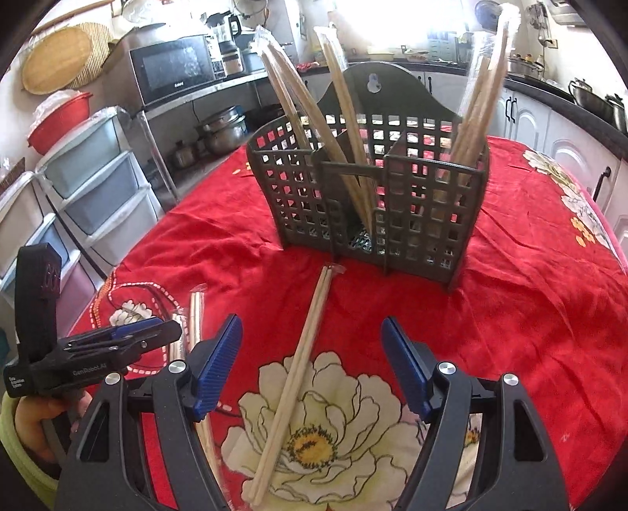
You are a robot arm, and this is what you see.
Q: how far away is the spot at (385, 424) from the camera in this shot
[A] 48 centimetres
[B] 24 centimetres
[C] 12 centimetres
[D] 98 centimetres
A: C
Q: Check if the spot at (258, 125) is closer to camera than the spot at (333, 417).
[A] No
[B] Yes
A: A
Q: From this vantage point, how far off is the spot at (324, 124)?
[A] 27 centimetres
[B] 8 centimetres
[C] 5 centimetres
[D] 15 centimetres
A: D
